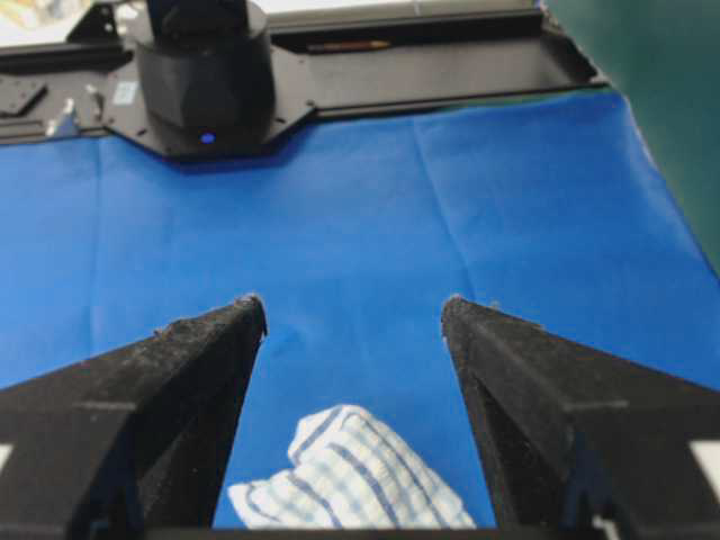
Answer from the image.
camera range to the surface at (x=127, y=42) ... 31.0 in
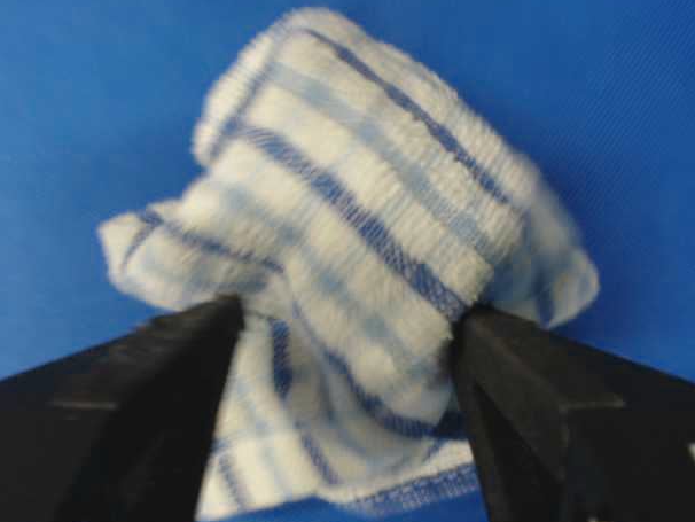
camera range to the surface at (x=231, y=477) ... 6.8 in
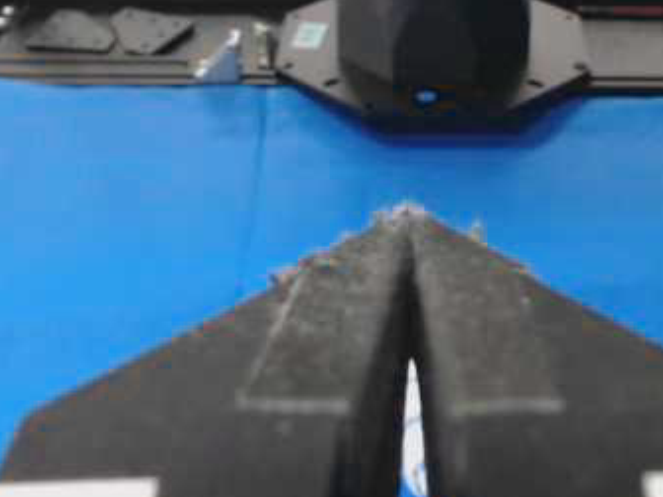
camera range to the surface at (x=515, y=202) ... 27.5 in
